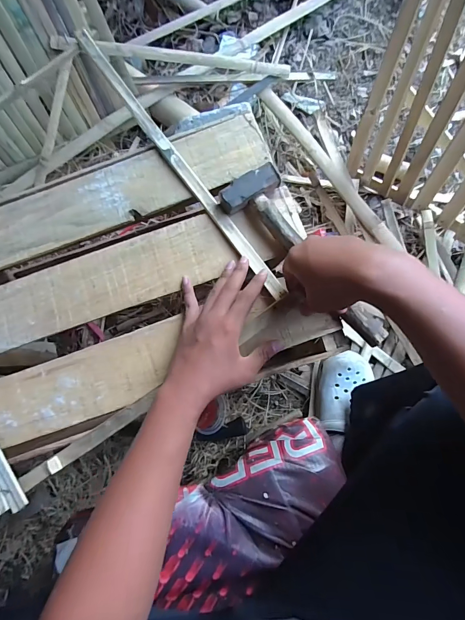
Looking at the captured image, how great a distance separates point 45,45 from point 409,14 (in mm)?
708

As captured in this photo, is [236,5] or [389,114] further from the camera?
[236,5]

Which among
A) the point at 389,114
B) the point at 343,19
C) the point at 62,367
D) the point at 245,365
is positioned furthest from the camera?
the point at 343,19

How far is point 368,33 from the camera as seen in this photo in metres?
0.878

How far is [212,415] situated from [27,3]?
90.8 centimetres

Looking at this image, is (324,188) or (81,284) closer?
(81,284)

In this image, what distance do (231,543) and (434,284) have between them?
429 millimetres

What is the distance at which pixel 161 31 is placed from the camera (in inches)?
34.22

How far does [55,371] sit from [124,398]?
107 millimetres

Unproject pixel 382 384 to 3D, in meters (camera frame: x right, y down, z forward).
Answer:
(0.249, 0.123, 0.563)

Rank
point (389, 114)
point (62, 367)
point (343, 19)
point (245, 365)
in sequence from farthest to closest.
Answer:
point (343, 19)
point (389, 114)
point (62, 367)
point (245, 365)

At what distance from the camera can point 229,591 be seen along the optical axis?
46.7cm

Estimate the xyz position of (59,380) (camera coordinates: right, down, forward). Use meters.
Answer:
(-0.233, 0.095, 0.451)

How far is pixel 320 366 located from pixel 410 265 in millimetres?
456

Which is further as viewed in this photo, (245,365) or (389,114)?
(389,114)

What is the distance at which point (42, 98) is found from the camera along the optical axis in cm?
78.5

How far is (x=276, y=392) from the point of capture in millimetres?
744

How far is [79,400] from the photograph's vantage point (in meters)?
0.445

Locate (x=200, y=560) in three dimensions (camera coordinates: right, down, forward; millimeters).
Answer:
(-44, 343, 465)

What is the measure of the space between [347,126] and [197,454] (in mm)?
849

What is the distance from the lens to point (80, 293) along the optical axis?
45.9cm

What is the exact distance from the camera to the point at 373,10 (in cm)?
88.7

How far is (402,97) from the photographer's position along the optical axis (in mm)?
617
